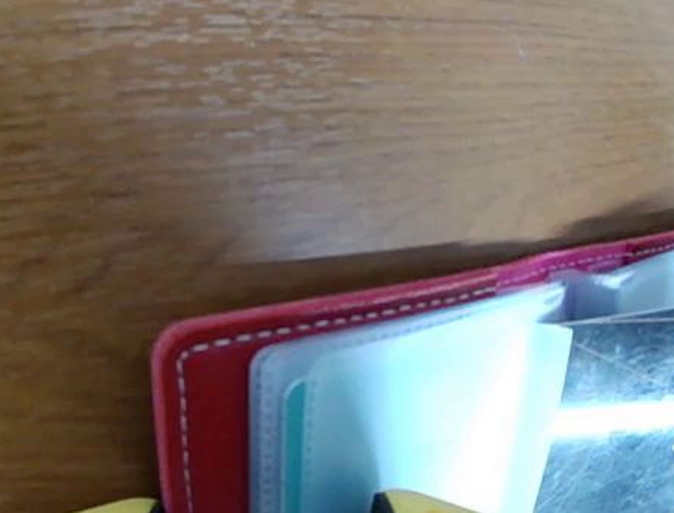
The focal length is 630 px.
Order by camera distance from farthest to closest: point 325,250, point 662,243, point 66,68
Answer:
point 662,243
point 325,250
point 66,68

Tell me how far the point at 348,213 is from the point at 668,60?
0.090m

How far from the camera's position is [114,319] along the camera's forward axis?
0.259ft

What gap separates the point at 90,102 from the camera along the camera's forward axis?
0.071m

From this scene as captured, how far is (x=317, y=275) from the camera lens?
9.2cm

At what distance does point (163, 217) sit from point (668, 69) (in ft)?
0.379

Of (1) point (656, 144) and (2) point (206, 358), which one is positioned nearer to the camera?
(2) point (206, 358)

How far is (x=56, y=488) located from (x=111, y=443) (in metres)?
0.011

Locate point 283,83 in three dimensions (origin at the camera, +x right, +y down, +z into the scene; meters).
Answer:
(-0.007, -0.023, 0.083)

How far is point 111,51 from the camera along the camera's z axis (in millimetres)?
71

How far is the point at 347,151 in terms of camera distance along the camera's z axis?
0.090 m

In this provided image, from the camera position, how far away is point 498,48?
0.324 feet

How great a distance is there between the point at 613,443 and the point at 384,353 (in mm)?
59

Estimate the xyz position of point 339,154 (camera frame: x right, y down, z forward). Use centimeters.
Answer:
(0.0, -1.4, 8.9)

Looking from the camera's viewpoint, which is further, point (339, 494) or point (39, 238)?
point (339, 494)

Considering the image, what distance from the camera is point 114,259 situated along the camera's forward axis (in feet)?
0.253

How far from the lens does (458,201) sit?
101 mm

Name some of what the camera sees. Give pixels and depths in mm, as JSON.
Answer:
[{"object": "pocket", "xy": [408, 429], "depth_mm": 97}, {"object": "red card holder", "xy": [208, 400], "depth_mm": 82}, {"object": "black card", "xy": [635, 441], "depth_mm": 115}]
